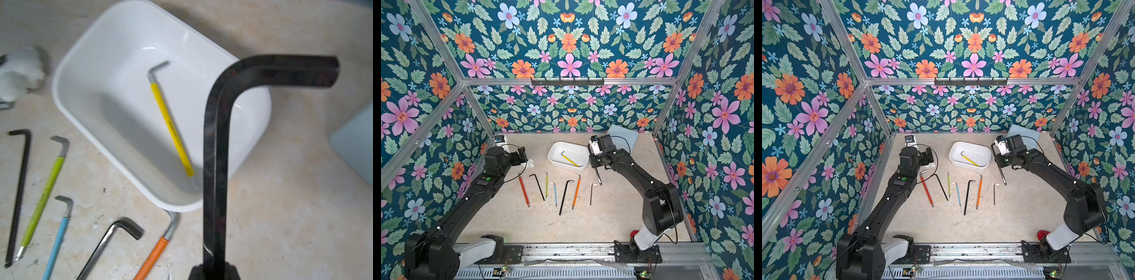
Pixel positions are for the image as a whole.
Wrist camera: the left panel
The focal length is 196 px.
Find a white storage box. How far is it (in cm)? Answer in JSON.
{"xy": [107, 86], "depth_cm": 29.1}
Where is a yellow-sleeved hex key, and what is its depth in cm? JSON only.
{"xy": [173, 127], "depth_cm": 26.3}
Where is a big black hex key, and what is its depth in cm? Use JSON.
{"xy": [218, 152], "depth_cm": 7.6}
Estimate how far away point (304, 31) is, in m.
0.28
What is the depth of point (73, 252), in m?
0.26
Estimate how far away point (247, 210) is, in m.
0.24
